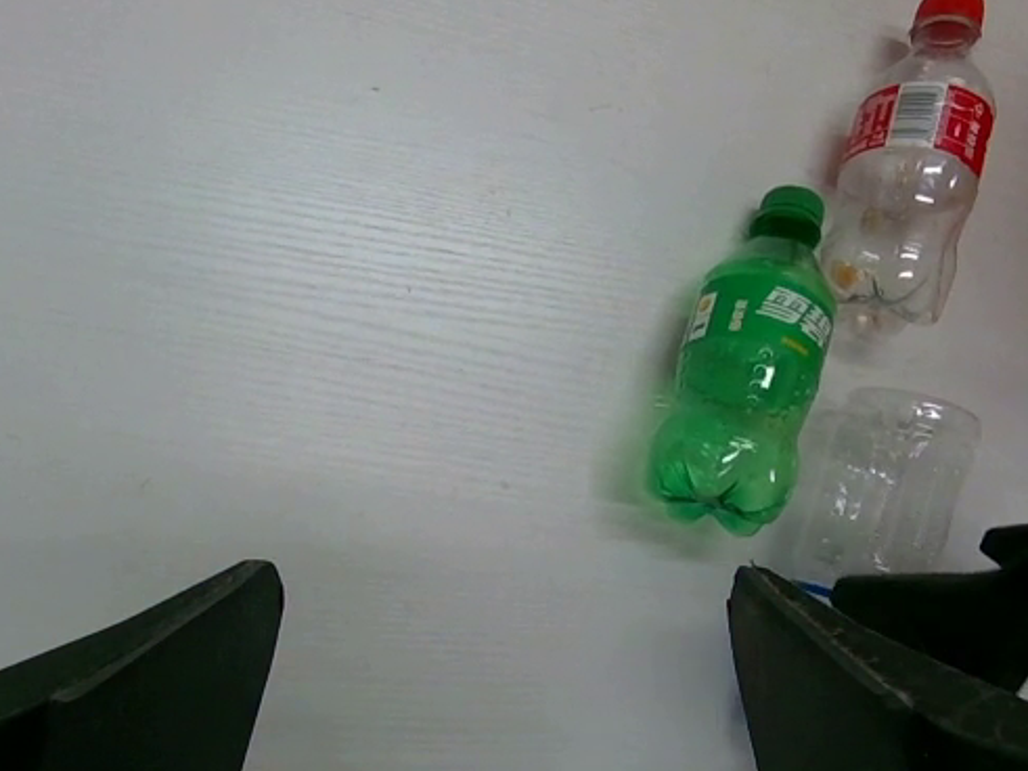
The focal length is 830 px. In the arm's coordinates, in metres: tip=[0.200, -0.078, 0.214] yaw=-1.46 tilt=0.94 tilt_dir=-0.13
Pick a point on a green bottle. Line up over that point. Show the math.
Green bottle: at (758, 336)
Spot straight below the gripper: (370, 536)
Offset right in the picture ≈ 0.147 m
Offset up in the picture ≈ 0.081 m
Picture right, in the arm's axes = (cos(yaw), sin(yaw)) = (cos(-1.46), sin(-1.46)) = (0.111, -0.994)
Picture up, in the arm's axes = (-sin(yaw), cos(yaw)) = (0.994, 0.111)
Move = offset right × picture right + offset up × picture up = 0.147 × (0.111, -0.994) + 0.081 × (0.994, 0.111) = (0.097, -0.137) m
Target = tip + move = (0.200, -0.078) + (0.097, -0.137) = (0.297, -0.215) m
Distance to move = √(0.097² + (-0.137)²) = 0.168 m
Lined up already (within 0.02 m)? 0.168 ≥ 0.02, so no
